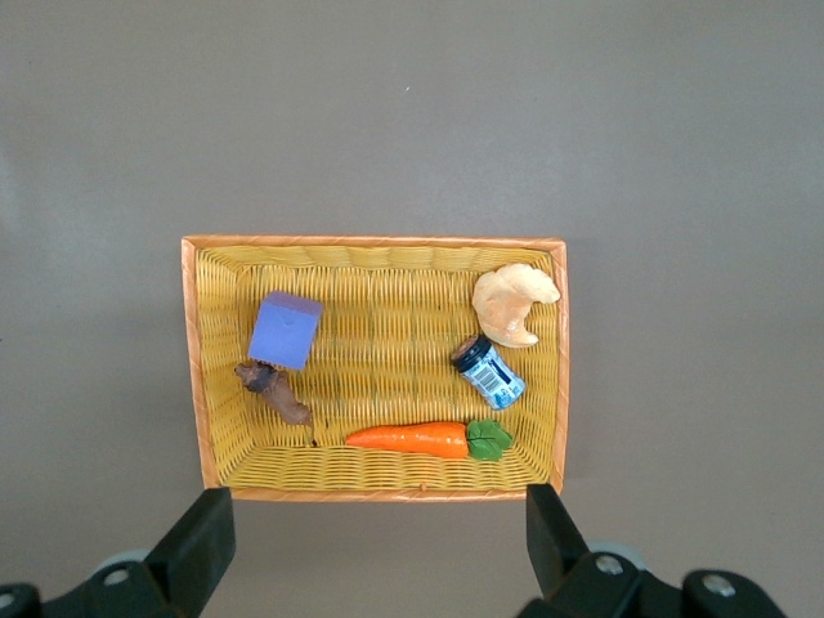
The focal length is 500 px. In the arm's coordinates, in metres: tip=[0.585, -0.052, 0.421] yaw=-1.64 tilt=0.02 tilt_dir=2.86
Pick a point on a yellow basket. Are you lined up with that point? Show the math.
Yellow basket: at (395, 295)
Going straight down, the gripper lands at: (403, 315)
Offset right in the picture ≈ -0.008 m
Offset up in the picture ≈ 0.024 m
Picture right, in the arm's axes = (cos(yaw), sin(yaw)) = (cos(-1.64), sin(-1.64)) = (-0.069, -0.998)
Picture up, in the arm's axes = (-sin(yaw), cos(yaw)) = (0.998, -0.069)
Move = offset right × picture right + offset up × picture up = -0.008 × (-0.069, -0.998) + 0.024 × (0.998, -0.069) = (0.025, 0.006) m
New position = tip + move = (0.585, -0.052) + (0.025, 0.006) = (0.610, -0.046) m
Distance to move = √(0.025² + 0.006²) = 0.026 m
Lined up (within 0.02 m)? 0.026 ≥ 0.02, so no
